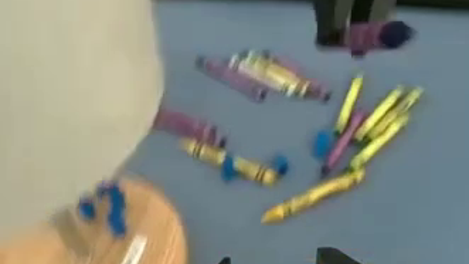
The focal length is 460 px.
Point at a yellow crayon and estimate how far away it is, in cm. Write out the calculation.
Location: (349, 179)
Endpoints: (261, 220), (365, 171)
Apparent span = √((365 − 261)² + (220 − 171)²) = 115 px
Physical span ≈ 9.3 cm
Depth = focal length × physical span ÷ apparent span = 460 × 9.3 ÷ 115 = 37.2 cm
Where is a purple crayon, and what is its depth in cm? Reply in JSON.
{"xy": [217, 70], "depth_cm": 46.1}
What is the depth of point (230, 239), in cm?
34.2
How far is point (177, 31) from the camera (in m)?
0.51
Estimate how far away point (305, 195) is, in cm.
35.4
